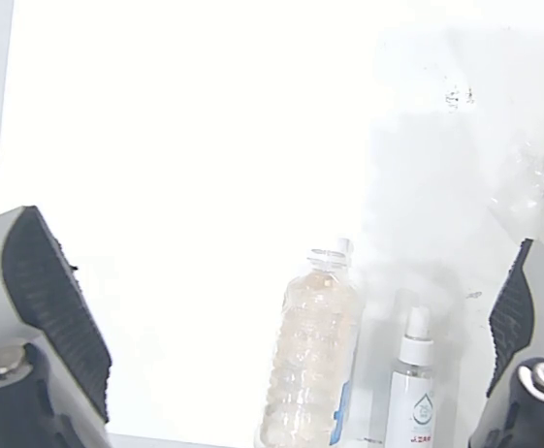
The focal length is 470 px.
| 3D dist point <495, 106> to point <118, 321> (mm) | 377 |
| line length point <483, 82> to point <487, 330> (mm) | 209 |
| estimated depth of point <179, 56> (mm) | 413 |
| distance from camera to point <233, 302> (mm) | 406 |
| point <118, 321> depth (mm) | 417 |
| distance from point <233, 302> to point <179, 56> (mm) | 222 |
